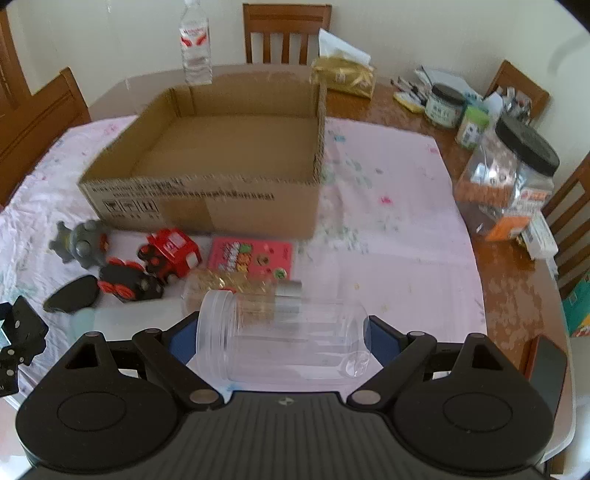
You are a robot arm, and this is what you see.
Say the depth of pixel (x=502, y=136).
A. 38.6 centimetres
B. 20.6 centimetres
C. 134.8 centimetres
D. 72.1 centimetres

B

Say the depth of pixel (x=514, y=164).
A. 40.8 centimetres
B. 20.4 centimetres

B

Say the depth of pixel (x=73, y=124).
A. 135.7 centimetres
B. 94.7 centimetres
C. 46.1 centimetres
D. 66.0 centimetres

C

